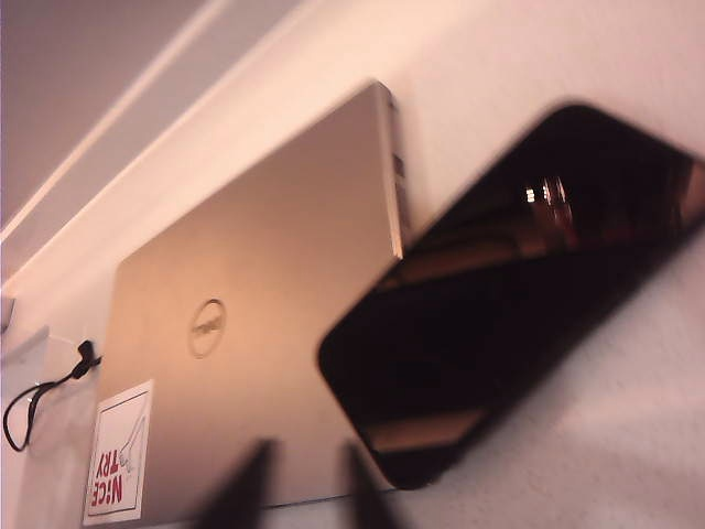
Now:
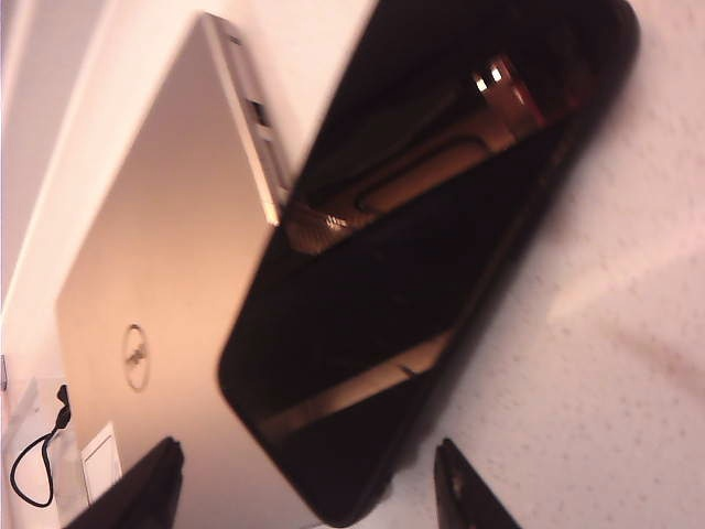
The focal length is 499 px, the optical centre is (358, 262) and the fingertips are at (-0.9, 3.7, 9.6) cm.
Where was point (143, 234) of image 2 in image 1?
[253, 228]
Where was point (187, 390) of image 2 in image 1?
[258, 365]
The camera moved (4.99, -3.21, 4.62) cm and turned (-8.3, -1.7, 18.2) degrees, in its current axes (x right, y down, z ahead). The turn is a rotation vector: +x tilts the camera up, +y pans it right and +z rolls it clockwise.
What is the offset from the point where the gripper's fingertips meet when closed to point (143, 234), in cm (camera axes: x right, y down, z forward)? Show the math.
Match in image 1: (253, 228)
Lens distortion: small
Corrected for the turn = (253, 228) rotated by (8.3, 1.7, -18.2) degrees = (250, 189)
Disparity in x = 250 - 143 = 107 px
Pixels from centre = 250 - 358 = -108 px
Depth = (focal length * move right - pixels from centre * move ahead) / disparity = (499 * 4.99 - (-108) * 4.62) / 107 = (2490.01 - (-498.96)) / 107 = 2988.97 / 107 = 27.9 cm
Right of the camera = (x - centre x) * depth / focal length = (143 - 358) * 27.9 / 499 = -12.0 cm
Down from the camera = (y - centre y) * depth / focal length = (234 - 262) * 27.9 / 499 = -1.6 cm
Offset = (right, down, depth) - fingertips = (-12.0, -1.6, 27.9) - (-0.9, 3.7, 9.6) = (-11.1, -5.3, 18.3) cm
Between the fingers? no
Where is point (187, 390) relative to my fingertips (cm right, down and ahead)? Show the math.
Match in image 1: (258, 365)
Lens distortion: small
Corrected for the turn = (258, 365) rotated by (8.3, 1.7, -18.2) degrees = (300, 315)
Disparity in x = 300 - 187 = 113 px
Pixels from centre = 300 - 358 = -58 px
Depth = (focal length * move right - pixels from centre * move ahead) / disparity = (499 * 4.99 - (-58) * 4.62) / 113 = (2490.01 - (-267.96)) / 113 = 2757.97 / 113 = 24.4 cm
Right of the camera = (x - centre x) * depth / focal length = (187 - 358) * 24.4 / 499 = -8.4 cm
Down from the camera = (y - centre y) * depth / focal length = (390 - 262) * 24.4 / 499 = 6.3 cm
Offset = (right, down, depth) - fingertips = (-8.4, 6.3, 24.4) - (-0.9, 3.7, 9.6) = (-7.5, 2.6, 14.8) cm
Between the fingers? no
